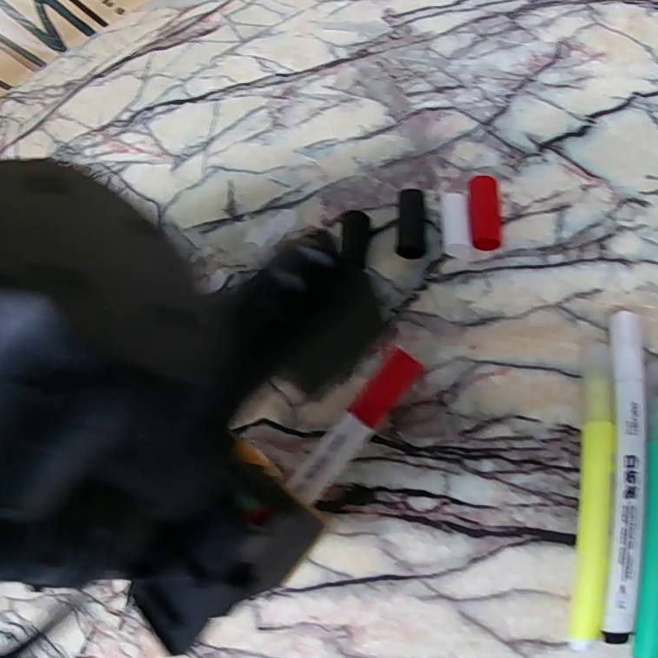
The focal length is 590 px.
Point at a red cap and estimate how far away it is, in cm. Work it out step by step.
Pixel: (399, 368)
Edge pixels: (361, 422), (410, 356)
Size in pixels = √((410 - 361)² + (422 - 356)²) = 82 px
True size ≈ 3.8 cm
Depth = focal length × true size / size in pixels = 590 × 3.8 / 82 = 27.3 cm
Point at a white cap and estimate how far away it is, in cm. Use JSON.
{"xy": [624, 324], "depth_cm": 22.1}
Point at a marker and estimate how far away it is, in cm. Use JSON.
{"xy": [628, 502], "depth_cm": 20.5}
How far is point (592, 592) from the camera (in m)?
0.206
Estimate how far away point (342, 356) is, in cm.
20.1
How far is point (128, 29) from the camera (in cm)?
53.8
